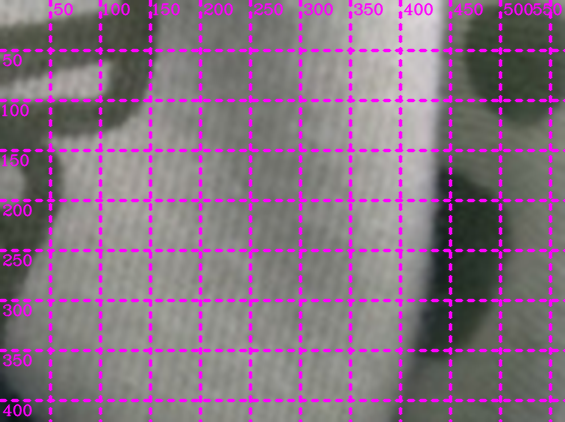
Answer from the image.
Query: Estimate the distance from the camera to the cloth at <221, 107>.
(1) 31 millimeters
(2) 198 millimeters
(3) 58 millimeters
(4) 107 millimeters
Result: (3) 58 millimeters
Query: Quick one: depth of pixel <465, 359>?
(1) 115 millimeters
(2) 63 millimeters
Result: (2) 63 millimeters
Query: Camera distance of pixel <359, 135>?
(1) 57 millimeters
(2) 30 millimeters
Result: (1) 57 millimeters
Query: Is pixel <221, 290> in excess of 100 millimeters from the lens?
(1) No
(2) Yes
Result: (1) No
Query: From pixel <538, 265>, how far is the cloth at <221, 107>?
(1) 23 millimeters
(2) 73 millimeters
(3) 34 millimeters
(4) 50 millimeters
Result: (1) 23 millimeters
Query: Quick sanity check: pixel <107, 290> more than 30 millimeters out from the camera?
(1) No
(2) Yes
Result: (2) Yes
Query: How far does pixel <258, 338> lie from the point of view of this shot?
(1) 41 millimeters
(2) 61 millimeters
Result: (2) 61 millimeters
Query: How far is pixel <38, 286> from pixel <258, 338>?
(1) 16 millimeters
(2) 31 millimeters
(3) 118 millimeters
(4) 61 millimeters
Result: (1) 16 millimeters
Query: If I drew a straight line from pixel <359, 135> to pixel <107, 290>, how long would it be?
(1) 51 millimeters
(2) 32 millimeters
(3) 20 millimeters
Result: (3) 20 millimeters
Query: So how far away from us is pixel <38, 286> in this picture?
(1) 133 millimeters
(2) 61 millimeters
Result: (2) 61 millimeters
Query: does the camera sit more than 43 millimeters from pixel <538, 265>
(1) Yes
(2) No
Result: (1) Yes
